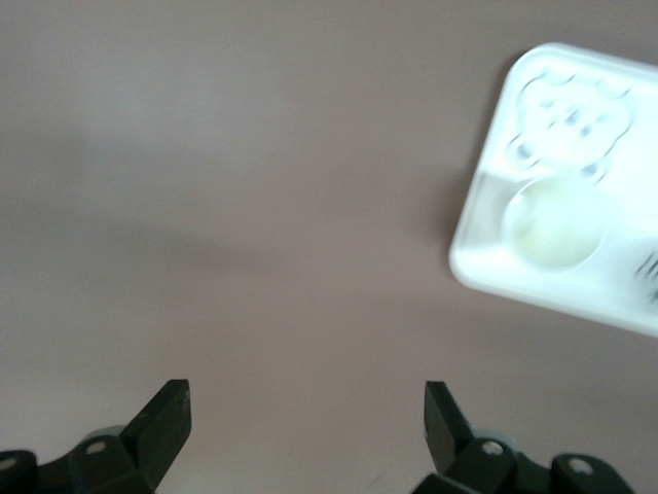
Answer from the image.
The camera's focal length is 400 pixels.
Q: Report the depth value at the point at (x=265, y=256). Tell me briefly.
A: About 40.7 cm.
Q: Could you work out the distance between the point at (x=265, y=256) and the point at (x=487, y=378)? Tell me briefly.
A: Around 26.3 cm.
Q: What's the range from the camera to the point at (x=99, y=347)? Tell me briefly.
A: Roughly 44.3 cm.
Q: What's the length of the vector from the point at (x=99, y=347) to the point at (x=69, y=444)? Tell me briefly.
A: Somewhere around 13.7 cm.
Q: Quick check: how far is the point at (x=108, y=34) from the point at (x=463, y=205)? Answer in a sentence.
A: The distance is about 37.5 cm.
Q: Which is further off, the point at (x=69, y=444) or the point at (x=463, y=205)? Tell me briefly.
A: the point at (x=69, y=444)
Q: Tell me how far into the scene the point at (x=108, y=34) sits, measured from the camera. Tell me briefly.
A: Looks like 37.5 cm.
